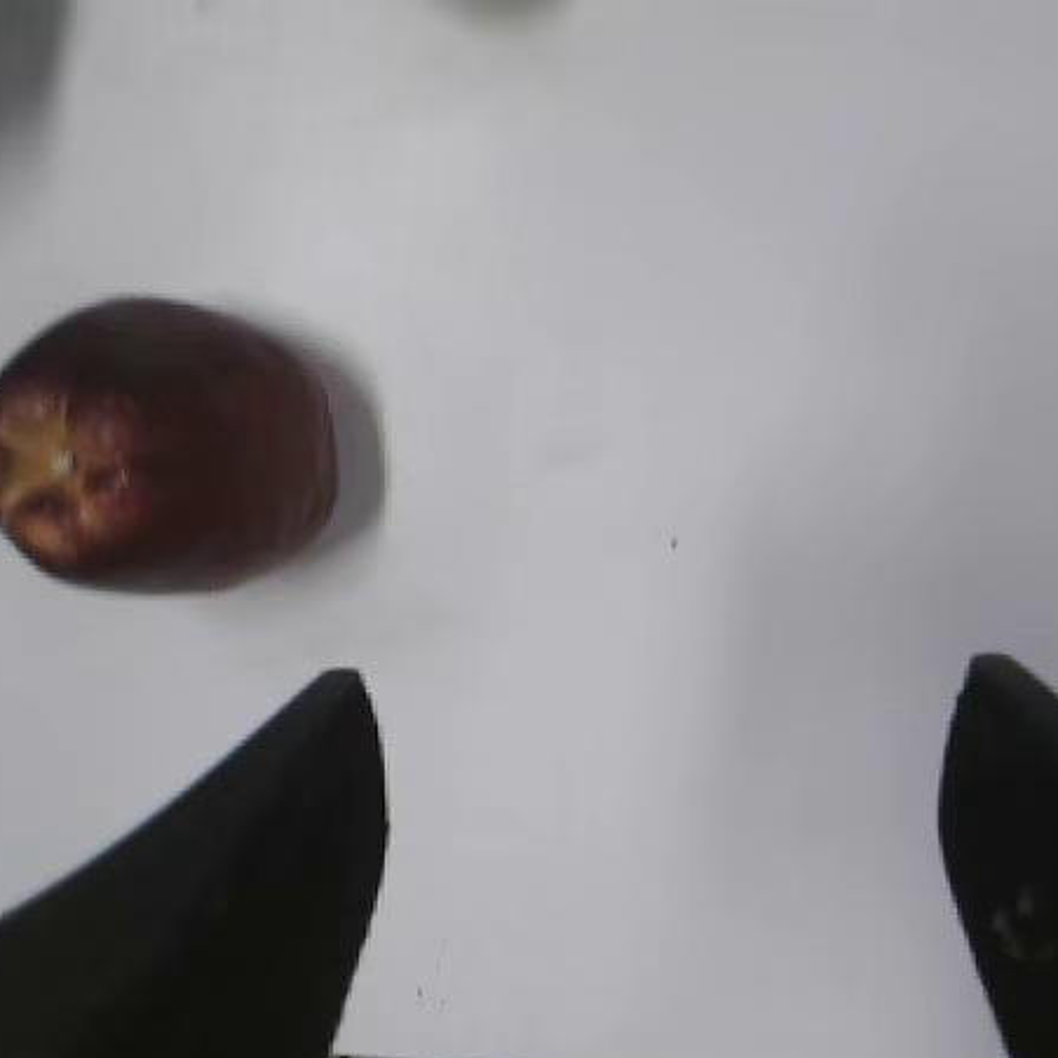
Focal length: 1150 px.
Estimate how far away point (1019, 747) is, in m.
0.099
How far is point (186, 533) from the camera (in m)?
0.248
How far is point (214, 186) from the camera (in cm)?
30.3
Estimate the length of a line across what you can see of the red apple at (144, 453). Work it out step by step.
Real span ≈ 7.0 cm
Endpoints: (144, 299), (144, 589)
Span in the image = 589 - 299 = 290 px
